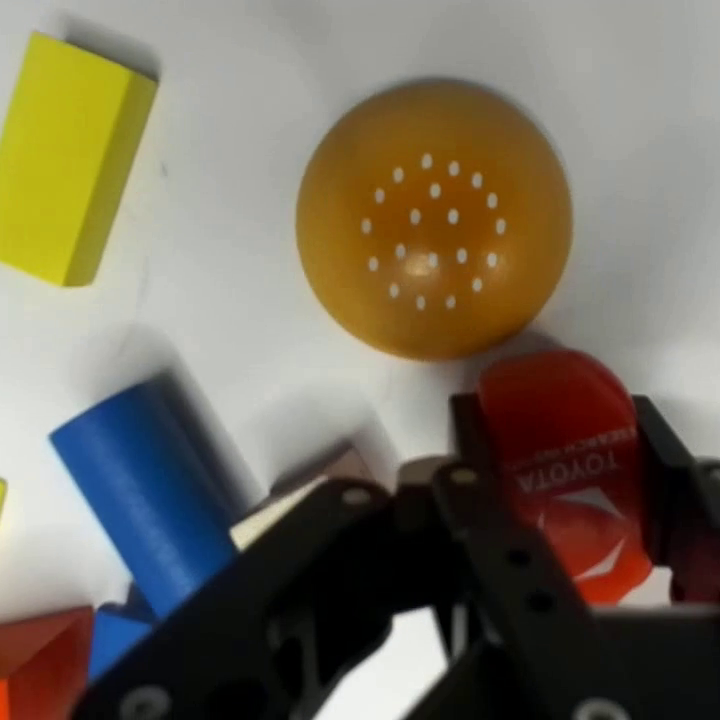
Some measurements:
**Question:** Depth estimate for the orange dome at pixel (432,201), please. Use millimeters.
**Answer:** 169

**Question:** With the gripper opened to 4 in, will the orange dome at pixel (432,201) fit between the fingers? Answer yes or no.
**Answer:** yes

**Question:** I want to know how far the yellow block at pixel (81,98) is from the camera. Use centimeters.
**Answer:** 17.8

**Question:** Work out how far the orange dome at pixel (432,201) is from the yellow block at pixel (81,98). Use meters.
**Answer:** 0.089

